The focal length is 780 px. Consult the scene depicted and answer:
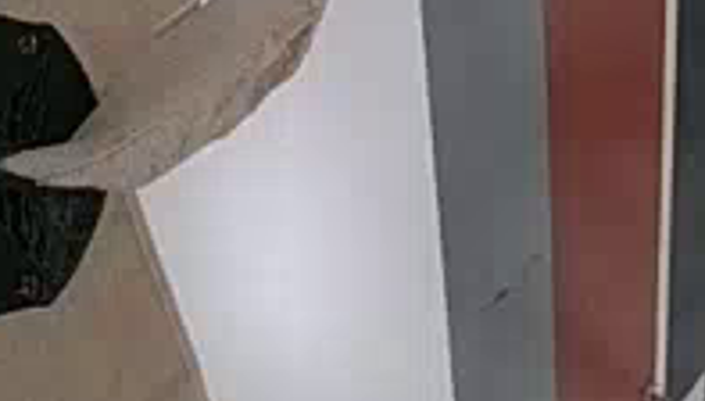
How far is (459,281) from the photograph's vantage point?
2.34m

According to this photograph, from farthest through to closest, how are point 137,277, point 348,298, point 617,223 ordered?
1. point 617,223
2. point 348,298
3. point 137,277

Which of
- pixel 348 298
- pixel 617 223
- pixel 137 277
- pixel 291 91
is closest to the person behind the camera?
pixel 137 277

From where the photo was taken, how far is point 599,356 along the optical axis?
3121mm

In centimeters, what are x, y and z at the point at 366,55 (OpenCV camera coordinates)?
(1.0, -10.0, 52.8)

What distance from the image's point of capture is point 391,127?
1.846ft

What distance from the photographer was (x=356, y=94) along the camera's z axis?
0.53 metres

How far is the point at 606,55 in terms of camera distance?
2.66 metres

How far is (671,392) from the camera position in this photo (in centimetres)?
366.2

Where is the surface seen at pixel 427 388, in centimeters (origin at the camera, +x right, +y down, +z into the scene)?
(6.4, 16.0, 66.8)

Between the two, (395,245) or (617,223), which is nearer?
(395,245)

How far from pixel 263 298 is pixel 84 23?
0.701 feet

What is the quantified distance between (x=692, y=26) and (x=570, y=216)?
3.322 feet

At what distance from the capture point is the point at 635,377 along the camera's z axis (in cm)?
341.0

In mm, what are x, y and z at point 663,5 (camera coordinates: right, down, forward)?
(1179, -739, 2875)

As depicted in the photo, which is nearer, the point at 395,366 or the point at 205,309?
the point at 205,309

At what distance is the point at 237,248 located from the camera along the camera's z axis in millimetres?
486

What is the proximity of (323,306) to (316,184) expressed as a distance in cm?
9.0

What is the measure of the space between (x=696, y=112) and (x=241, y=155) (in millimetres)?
3175

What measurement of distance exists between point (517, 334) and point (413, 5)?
88.53 inches

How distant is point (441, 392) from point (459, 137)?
154.5cm

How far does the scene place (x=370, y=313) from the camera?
0.59 meters
